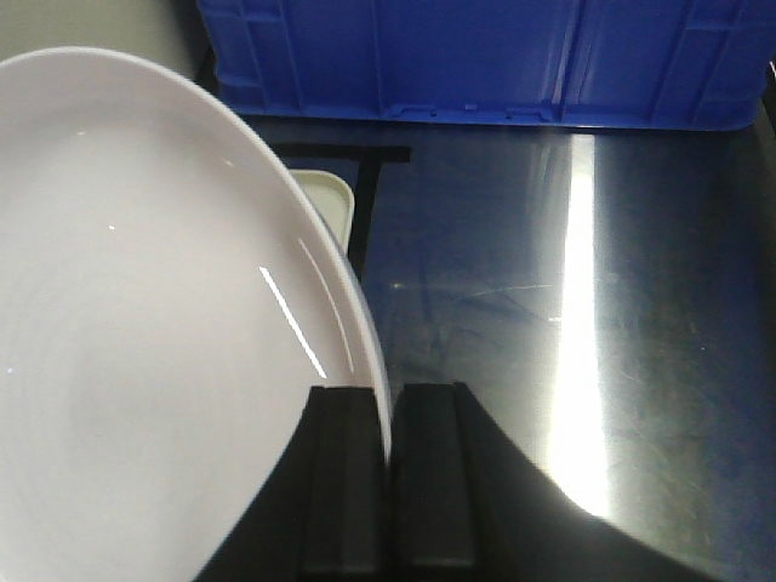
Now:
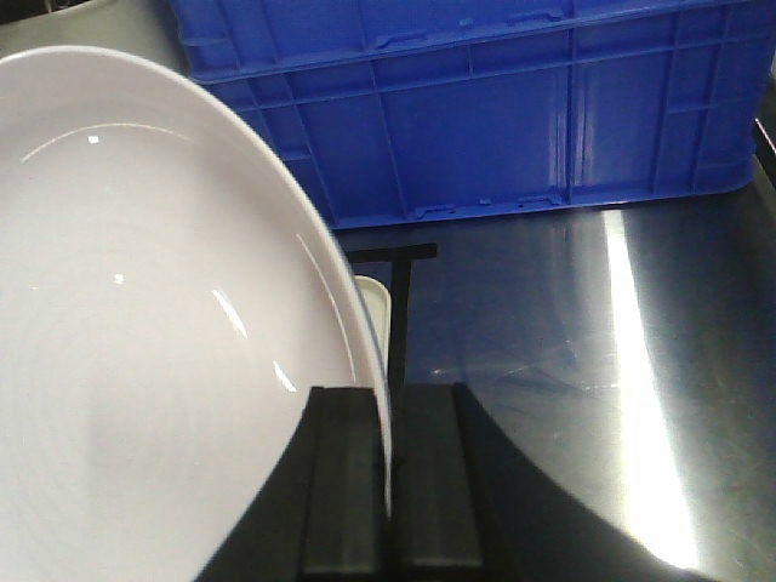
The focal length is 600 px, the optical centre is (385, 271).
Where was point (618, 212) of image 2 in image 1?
[610, 138]
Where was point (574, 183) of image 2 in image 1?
[569, 99]
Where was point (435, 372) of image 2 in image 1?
[395, 286]
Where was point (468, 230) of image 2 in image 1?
[447, 138]
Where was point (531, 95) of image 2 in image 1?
out of view
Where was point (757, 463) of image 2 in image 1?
[718, 414]
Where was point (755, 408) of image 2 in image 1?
[724, 357]
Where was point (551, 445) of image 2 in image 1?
[508, 374]
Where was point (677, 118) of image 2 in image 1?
[694, 38]
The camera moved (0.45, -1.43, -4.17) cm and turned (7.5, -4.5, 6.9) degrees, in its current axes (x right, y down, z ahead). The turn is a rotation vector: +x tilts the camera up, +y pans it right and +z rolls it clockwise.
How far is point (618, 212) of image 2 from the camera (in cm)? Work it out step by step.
Same point in image 1: (610, 138)
Lens distortion: small
Corrected for the turn = (610, 138) rotated by (-7.5, 4.5, -6.9) degrees = (646, 187)
Disparity in x = 646 - 618 = 28 px
Pixels from centre = 646 - 385 = 261 px
Depth = (focal length × move right - pixels from centre × move ahead) / disparity = (600 × 0.45 - 261 × (-4.17)) / 28 = (270 - (-1088.37)) / 28 = 1358.37 / 28 = 48.5 cm
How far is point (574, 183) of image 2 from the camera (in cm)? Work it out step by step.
Same point in image 1: (569, 99)
Lens distortion: small
Corrected for the turn = (569, 99) rotated by (-7.5, 4.5, -6.9) degrees = (598, 155)
Disparity in y = 155 - 183 = -28 px
Pixels from centre = 155 - 271 = -116 px
Depth = (focal length × move down - pixels from centre × move ahead) / disparity = (600 × (-1.43) - (-116) × (-4.17)) / (-28) = (-858 - 483.72) / (-28) = -1341.72 / (-28) = 47.9 cm
